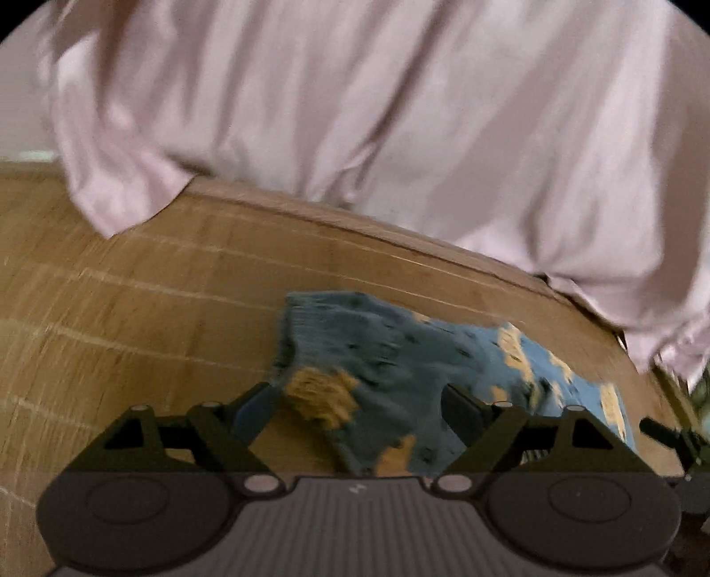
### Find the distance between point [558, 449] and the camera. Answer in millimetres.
65 millimetres.

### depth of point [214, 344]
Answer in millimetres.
209 millimetres.

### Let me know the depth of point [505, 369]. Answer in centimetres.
29.8 centimetres.

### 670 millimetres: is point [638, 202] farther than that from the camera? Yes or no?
No.

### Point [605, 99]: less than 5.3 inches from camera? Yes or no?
No.

